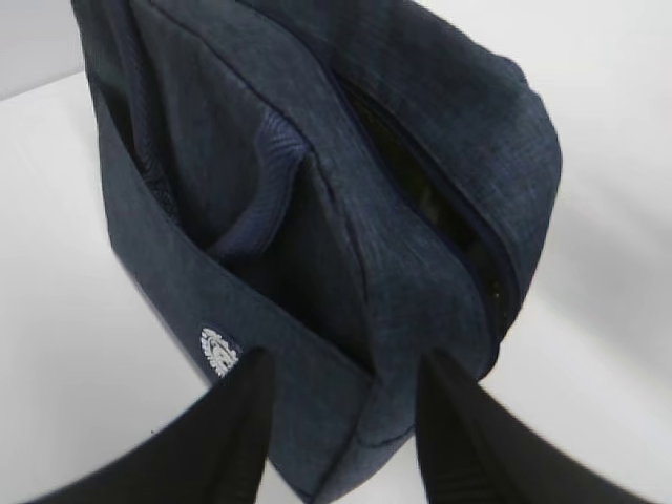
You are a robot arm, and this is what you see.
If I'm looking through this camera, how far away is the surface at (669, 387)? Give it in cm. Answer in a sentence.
The surface at (669, 387) lies at roughly 30.5 cm from the camera.

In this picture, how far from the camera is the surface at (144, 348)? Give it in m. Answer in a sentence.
In this image, the depth of the surface at (144, 348) is roughly 0.319 m.

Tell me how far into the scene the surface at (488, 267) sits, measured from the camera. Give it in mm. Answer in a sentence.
The camera is separated from the surface at (488, 267) by 172 mm.

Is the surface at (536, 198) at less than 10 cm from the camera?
no

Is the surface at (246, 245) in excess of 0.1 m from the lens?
yes

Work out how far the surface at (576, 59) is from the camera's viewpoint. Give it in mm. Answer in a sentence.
The distance from the camera to the surface at (576, 59) is 492 mm.

